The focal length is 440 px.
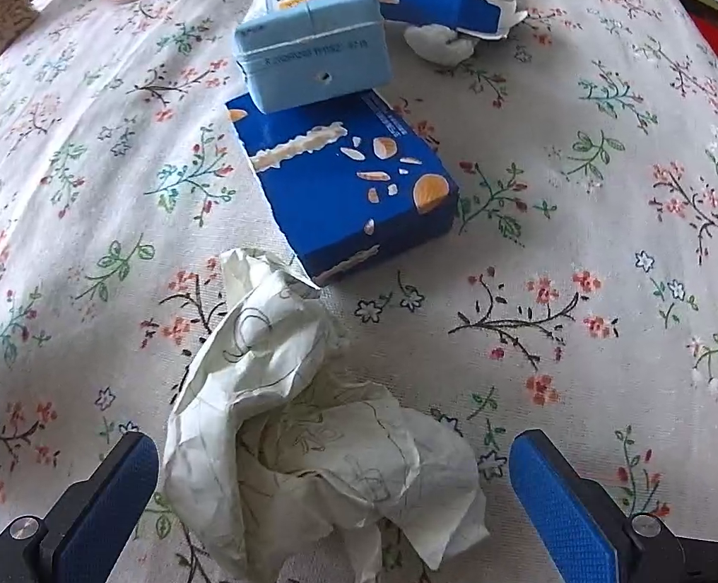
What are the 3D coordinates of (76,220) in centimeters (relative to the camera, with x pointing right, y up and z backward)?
(-13.3, 3.6, -17.4)

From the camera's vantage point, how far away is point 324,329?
10.2 centimetres

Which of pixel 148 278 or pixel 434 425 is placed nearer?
pixel 434 425

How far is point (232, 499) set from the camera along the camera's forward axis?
0.087 metres

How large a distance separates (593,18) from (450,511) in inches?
11.77

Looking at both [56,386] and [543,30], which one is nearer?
[56,386]

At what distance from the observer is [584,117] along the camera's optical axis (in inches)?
7.08

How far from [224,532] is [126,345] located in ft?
0.303

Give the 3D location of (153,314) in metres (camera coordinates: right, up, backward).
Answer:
(-0.078, -0.008, -0.153)

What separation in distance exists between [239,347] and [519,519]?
9.8 centimetres

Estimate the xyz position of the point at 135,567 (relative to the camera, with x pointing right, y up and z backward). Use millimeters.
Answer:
(-76, -94, -112)

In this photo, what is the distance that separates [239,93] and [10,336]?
0.534ft

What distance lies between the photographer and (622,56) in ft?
0.657

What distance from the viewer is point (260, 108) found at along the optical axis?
141 mm

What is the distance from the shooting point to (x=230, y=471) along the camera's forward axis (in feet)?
0.290

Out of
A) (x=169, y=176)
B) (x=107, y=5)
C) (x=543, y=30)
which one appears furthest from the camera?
(x=107, y=5)

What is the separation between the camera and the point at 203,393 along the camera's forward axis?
94 mm

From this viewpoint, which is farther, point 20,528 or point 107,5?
point 107,5

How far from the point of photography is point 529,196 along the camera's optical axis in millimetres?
162

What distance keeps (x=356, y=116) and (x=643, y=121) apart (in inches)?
5.99

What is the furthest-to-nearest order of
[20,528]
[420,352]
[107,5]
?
[107,5]
[420,352]
[20,528]

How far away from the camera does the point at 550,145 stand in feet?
0.569

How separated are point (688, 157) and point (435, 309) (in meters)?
0.164
